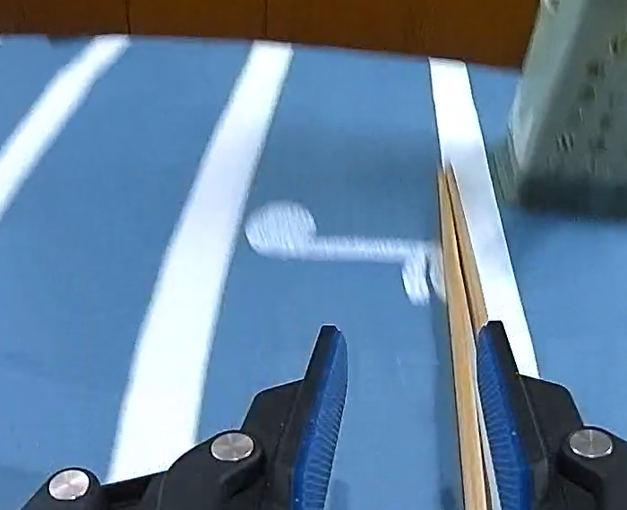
Which one's further back, the point at <123, 52> or the point at <395, 162>?
the point at <123, 52>

Please report the distance between the lens and the point at <429, 36>.
1364 millimetres

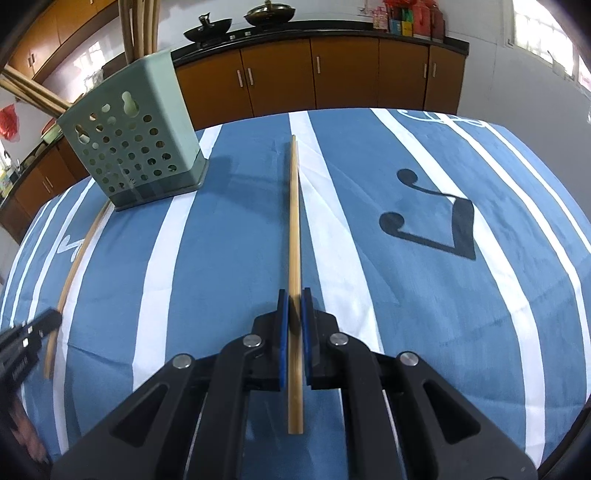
Which one's further back, the point at <388, 288> or the point at <260, 210>?
the point at <260, 210>

Please report the distance between the lens and the holder seen at <136, 144>.
157 millimetres

